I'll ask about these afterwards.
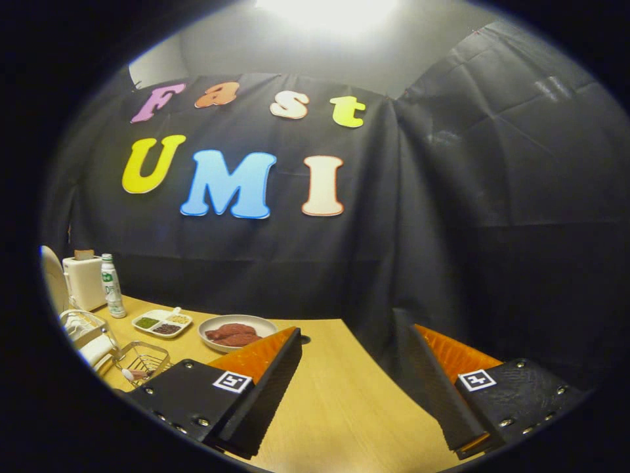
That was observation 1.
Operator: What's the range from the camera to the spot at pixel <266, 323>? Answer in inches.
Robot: 20.7 inches
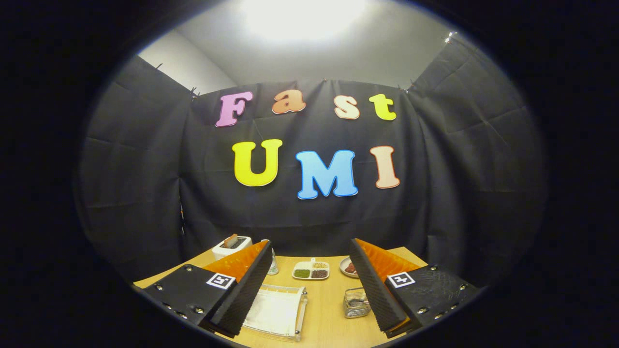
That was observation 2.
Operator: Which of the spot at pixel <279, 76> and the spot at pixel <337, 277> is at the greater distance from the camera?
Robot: The spot at pixel <279, 76>
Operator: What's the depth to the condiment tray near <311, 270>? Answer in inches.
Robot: 22.5 inches
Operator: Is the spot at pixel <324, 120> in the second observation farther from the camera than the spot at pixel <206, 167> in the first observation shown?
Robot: Yes
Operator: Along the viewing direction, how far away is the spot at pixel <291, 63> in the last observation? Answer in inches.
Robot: 60.0 inches
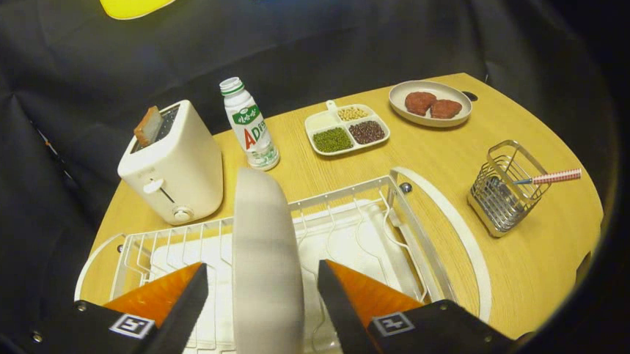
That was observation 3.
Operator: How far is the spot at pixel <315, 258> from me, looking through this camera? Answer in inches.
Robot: 11.7 inches
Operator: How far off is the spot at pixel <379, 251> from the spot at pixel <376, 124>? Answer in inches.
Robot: 12.3 inches
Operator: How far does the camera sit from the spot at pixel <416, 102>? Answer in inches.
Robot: 20.4 inches
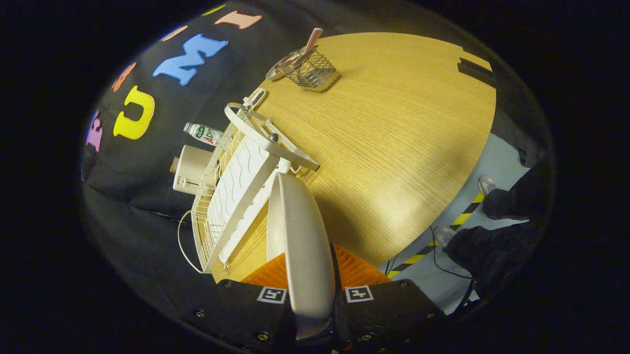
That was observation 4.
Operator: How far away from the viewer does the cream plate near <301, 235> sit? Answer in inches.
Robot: 3.4 inches
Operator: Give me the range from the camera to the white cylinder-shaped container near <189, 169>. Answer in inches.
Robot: 15.1 inches
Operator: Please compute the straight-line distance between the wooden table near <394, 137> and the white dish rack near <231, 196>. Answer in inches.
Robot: 14.5 inches
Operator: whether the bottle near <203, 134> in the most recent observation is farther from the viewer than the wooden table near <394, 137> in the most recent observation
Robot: Yes
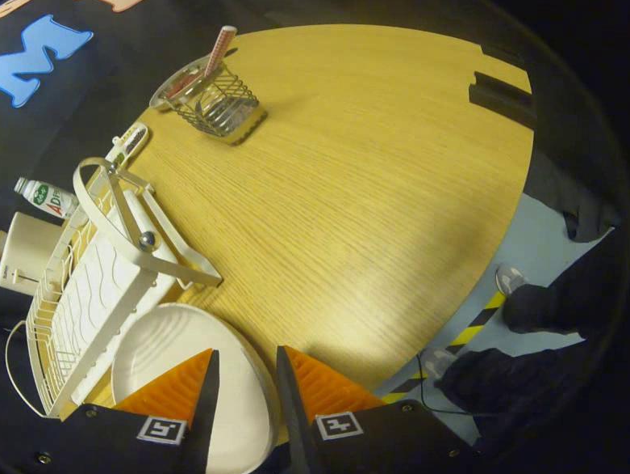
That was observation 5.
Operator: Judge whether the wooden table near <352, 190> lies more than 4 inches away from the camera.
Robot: Yes
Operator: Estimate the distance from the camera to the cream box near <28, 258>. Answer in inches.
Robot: 10.2 inches
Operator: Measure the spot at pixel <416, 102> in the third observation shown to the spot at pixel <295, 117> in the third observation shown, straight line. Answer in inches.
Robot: 12.3 inches
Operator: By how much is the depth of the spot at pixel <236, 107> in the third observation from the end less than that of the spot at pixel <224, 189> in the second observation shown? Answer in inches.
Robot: 19.8 inches
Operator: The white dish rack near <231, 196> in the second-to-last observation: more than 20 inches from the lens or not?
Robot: No
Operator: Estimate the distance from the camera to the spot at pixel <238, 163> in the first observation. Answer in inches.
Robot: 31.1 inches
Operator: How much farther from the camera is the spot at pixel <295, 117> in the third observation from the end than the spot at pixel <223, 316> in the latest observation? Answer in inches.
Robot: 16.6 inches
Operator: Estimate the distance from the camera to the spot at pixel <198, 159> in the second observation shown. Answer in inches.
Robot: 33.4 inches
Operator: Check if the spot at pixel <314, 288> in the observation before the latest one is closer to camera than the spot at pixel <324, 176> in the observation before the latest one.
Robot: Yes
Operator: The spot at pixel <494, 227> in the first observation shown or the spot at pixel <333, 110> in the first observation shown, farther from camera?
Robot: The spot at pixel <333, 110> in the first observation shown
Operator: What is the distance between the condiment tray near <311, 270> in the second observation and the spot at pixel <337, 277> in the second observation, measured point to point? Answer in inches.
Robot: 4.6 inches
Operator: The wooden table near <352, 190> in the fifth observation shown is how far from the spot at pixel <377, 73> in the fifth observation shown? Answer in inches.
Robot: 7.6 inches
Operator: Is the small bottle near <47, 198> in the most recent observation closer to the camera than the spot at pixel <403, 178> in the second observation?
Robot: Yes
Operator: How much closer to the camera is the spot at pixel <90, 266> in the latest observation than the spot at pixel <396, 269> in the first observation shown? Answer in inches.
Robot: 19.8 inches
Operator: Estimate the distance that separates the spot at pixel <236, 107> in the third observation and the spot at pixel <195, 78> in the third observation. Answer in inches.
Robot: 13.5 inches
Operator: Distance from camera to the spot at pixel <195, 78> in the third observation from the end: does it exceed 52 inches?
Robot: No
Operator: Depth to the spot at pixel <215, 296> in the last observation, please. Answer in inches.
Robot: 7.9 inches
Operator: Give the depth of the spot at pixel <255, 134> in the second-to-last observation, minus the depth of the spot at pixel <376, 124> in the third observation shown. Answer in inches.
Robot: -13.4 inches
